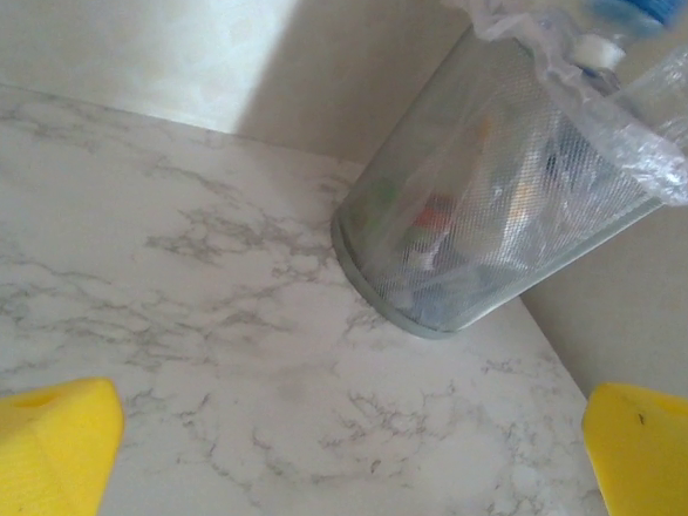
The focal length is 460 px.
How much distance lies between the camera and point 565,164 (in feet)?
1.145

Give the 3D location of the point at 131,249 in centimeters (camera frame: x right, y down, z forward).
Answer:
(-16.9, -0.7, 36.6)

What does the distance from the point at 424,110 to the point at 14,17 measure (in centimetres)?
34.3

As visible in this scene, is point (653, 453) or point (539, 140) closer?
point (653, 453)

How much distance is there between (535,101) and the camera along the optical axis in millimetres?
338

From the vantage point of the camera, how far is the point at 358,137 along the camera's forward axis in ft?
2.083

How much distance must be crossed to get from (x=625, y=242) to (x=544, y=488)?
381 mm

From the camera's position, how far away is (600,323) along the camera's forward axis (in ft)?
2.239

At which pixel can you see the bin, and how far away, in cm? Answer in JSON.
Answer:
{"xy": [490, 217], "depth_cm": 39.6}

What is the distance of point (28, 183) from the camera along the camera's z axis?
34.9 cm

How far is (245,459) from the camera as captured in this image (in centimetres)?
31.4

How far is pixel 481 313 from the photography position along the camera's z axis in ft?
1.677

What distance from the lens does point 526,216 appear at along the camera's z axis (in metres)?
0.386

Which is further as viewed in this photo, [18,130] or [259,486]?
[18,130]

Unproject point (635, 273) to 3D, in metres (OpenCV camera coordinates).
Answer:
(0.419, 0.023, 0.650)

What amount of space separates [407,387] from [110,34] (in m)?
0.417

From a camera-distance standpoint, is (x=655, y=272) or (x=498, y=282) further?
(x=655, y=272)

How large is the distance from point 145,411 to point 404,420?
228 millimetres
